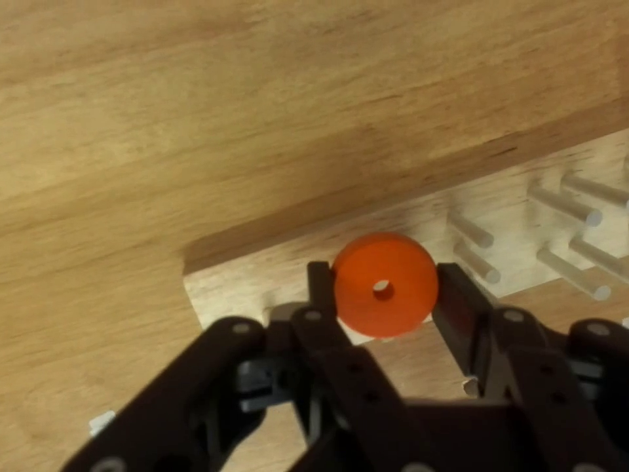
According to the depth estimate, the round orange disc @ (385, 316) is 15.9 cm from the camera.
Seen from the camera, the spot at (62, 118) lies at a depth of 16.6 cm.
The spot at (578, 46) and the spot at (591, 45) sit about 0.5 cm from each other.
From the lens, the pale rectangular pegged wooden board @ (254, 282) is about 18.9 cm away.
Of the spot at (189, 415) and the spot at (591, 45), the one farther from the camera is the spot at (591, 45).
